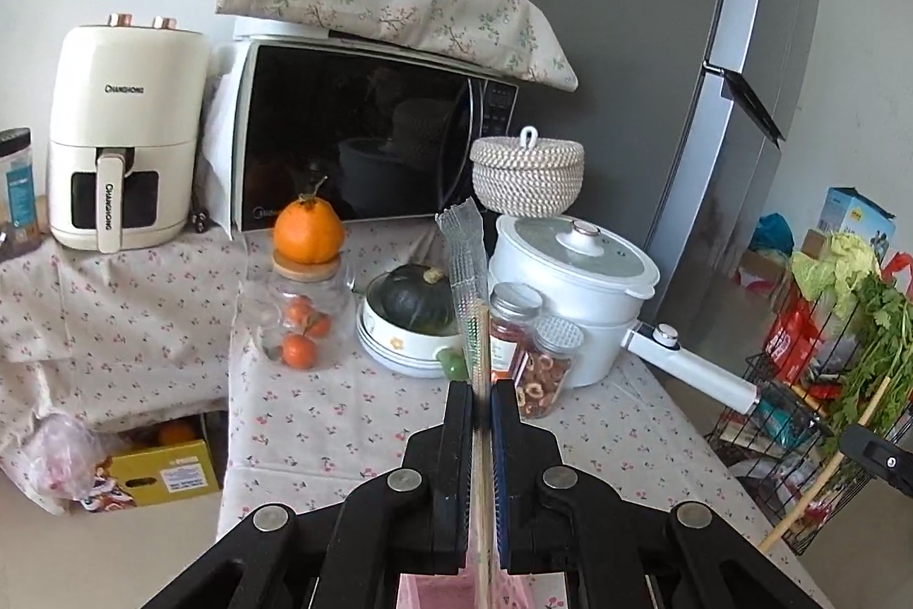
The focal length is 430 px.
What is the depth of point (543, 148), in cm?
56.1
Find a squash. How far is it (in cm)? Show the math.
Location: (415, 298)
Edge pixels: (411, 331), (427, 266)
Size in pixels = √((427 − 411)² + (331 − 266)²) = 67 px
Actual size ≈ 8.8 cm
Distance from the camera = focal length × actual size / size in pixels = 430 × 8.8 / 67 = 56.5 cm
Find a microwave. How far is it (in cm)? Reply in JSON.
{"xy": [372, 123], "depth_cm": 56.8}
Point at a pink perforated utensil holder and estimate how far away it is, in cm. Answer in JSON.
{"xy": [434, 607], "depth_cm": 27.9}
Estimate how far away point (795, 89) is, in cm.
101.9
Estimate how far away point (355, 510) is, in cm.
7.0
